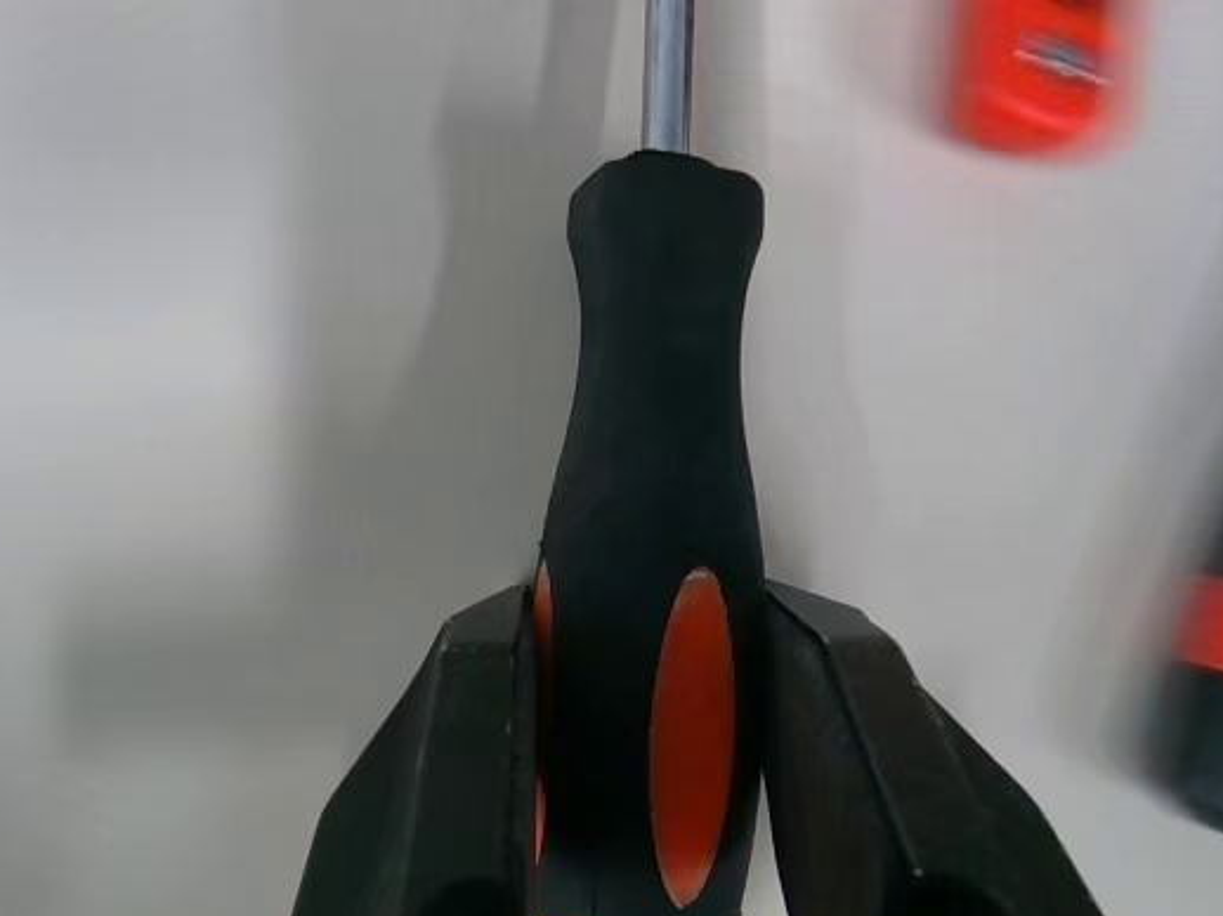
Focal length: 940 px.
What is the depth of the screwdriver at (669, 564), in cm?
8.9
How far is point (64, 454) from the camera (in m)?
0.093
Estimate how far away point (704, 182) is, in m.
0.087
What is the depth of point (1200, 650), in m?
0.114
